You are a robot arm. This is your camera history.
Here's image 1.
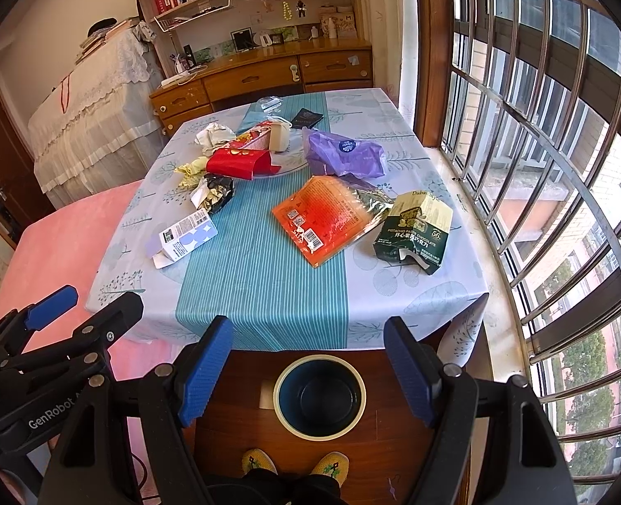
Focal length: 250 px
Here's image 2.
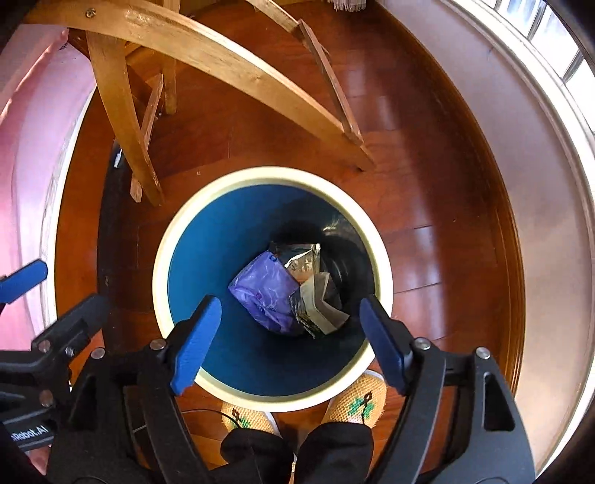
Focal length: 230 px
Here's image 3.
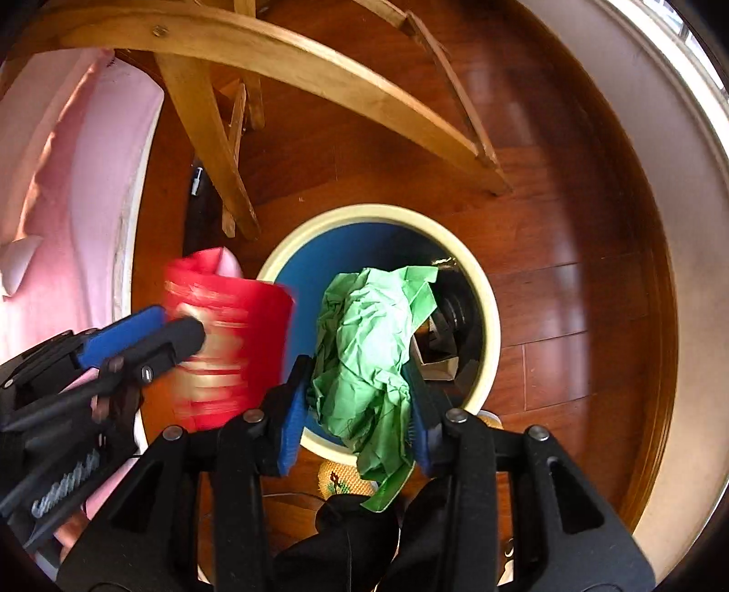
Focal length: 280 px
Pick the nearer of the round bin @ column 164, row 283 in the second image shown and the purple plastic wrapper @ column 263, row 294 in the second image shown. the round bin
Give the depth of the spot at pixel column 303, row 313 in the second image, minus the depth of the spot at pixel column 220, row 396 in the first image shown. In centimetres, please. -48.7 cm
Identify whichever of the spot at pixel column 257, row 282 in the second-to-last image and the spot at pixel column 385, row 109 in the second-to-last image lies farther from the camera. the spot at pixel column 385, row 109 in the second-to-last image
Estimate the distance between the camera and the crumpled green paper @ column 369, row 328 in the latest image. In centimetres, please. ~9.6 cm
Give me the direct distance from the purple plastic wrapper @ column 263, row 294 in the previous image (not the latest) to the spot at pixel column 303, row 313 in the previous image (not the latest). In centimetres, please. ~7.7 cm
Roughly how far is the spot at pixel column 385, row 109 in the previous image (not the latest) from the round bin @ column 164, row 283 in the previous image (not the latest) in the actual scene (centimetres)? ~62.5 cm
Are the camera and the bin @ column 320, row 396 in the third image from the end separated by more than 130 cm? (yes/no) no
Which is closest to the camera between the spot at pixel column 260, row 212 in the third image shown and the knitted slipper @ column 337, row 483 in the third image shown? the knitted slipper @ column 337, row 483 in the third image shown
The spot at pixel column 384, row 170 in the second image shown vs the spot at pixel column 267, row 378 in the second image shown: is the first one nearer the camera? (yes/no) no
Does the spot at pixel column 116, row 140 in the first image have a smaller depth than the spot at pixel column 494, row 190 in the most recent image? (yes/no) no
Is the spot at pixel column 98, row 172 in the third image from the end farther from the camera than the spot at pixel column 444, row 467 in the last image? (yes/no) yes
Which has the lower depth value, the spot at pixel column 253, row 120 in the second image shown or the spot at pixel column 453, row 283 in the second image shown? the spot at pixel column 453, row 283 in the second image shown
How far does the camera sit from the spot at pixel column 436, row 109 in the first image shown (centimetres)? ~84.3 cm
